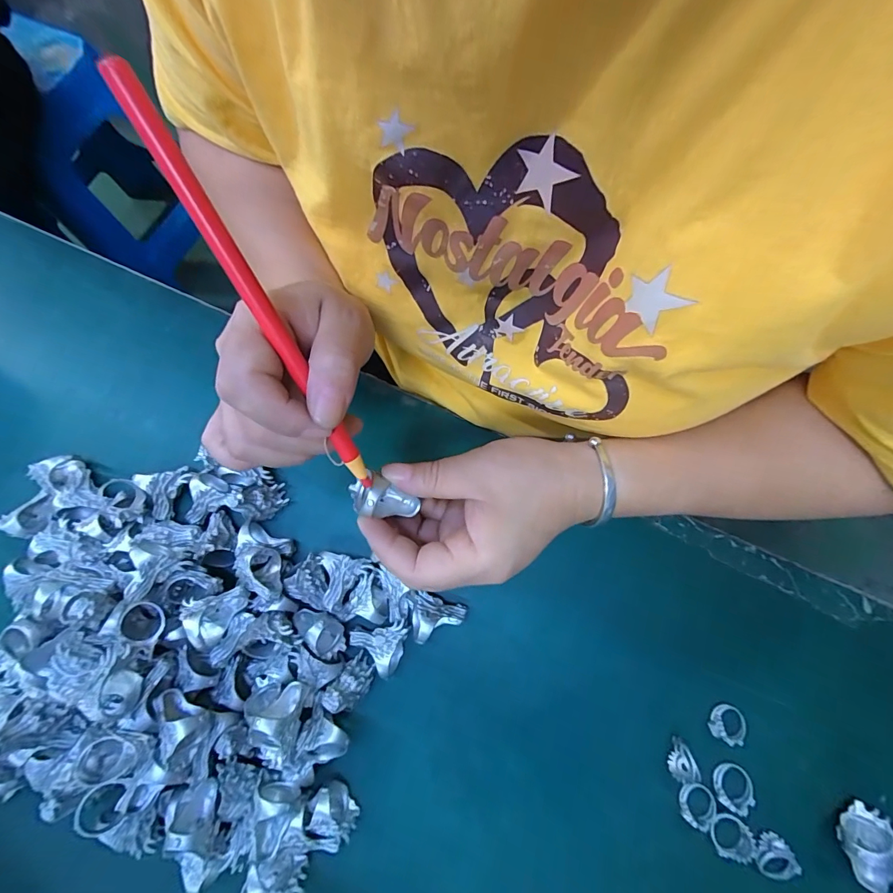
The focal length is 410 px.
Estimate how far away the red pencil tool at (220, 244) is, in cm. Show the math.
Opposite edges: (107, 56), (369, 484)
Actual span parallel to the image plane ≈ 20.2 cm
Span in the image = √((369 − 107)² + (484 − 56)²) = 502 px
Depth = focal length × actual span / span in the image = 410 × 20.2 / 502 = 16.5 cm
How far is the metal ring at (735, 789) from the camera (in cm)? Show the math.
Opposite edges: (723, 762), (745, 817)
Actual span parallel to the image plane ≈ 3.6 cm
Span in the image = √((745 − 723)² + (817 − 762)²) = 59 px
Depth = focal length × actual span / span in the image = 410 × 3.6 / 59 = 25.0 cm
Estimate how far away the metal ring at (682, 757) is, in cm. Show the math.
Opposite edges: (672, 737), (696, 783)
Actual span parallel to the image plane ≈ 3.2 cm
Span in the image = √((696 − 672)² + (783 − 737)²) = 52 px
Depth = focal length × actual span / span in the image = 410 × 3.2 / 52 = 25.2 cm
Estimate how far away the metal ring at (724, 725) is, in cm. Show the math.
Opposite edges: (728, 703), (728, 746)
Actual span parallel to the image plane ≈ 2.7 cm
Span in the image = 746 − 703 = 43 px
Depth = focal length × actual span / span in the image = 410 × 2.7 / 43 = 25.7 cm
